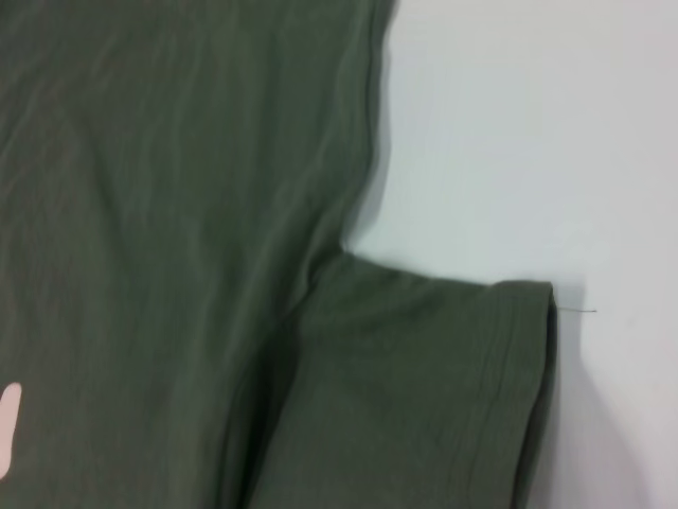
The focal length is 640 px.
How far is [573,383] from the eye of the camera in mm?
225

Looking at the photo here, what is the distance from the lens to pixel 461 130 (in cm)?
28.5

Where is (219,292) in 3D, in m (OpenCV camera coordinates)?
(-0.058, 0.016, 0.295)

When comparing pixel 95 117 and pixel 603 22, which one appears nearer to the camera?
pixel 603 22

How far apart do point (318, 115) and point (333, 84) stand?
0.062 ft

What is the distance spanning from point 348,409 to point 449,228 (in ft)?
0.28

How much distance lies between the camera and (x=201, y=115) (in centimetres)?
35.2

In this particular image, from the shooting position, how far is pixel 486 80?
11.46 inches

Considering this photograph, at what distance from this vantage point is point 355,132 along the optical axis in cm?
30.5

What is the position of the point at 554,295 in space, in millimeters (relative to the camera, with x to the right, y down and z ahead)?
(78, 14, 239)

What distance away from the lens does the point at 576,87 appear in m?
0.27

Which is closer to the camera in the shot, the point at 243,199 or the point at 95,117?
the point at 243,199

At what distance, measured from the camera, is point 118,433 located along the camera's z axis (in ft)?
0.93

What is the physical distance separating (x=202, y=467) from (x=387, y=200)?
13.5 centimetres

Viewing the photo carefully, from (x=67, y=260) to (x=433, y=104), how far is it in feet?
0.68

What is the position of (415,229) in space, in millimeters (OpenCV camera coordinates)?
(30, -12, 273)

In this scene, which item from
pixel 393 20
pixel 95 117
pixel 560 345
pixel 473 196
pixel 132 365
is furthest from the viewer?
pixel 95 117

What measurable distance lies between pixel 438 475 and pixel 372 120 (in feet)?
0.54

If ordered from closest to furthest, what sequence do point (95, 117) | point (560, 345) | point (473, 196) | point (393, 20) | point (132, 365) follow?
point (560, 345), point (473, 196), point (132, 365), point (393, 20), point (95, 117)

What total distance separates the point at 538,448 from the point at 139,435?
166 mm

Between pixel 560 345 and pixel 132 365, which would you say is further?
pixel 132 365

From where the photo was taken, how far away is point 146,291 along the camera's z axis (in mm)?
312

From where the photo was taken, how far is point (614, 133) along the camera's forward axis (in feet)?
0.84
